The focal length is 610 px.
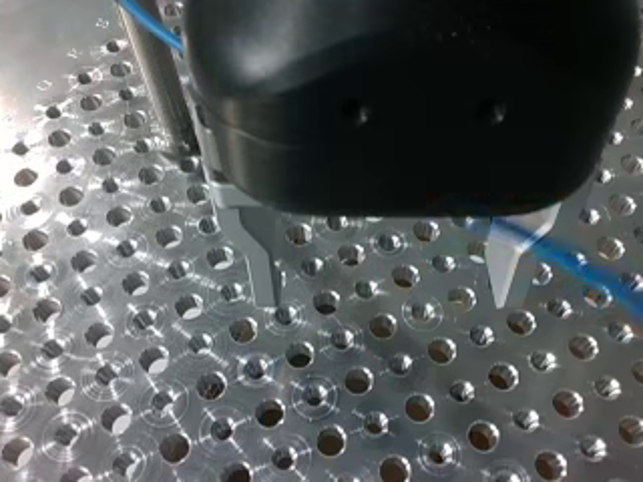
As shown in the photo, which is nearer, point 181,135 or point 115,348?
point 115,348

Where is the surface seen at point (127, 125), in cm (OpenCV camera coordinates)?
(-7.5, -4.5, 24.3)

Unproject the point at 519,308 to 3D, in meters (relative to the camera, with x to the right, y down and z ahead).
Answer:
(0.065, 0.022, 0.198)

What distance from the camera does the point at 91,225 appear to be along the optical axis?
217mm

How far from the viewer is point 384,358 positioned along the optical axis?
0.624 feet

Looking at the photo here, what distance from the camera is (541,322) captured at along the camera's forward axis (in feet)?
0.64

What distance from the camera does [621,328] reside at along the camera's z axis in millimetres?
194

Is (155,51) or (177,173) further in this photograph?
(177,173)

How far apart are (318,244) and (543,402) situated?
0.291 ft

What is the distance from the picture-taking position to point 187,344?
0.19 m

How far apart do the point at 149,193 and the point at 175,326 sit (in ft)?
0.18

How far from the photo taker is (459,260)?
208mm

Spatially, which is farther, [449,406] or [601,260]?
[601,260]

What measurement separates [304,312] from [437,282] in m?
0.05

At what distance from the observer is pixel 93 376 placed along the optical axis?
0.19m

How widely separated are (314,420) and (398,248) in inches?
2.60

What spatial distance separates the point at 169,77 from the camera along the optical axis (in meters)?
0.21
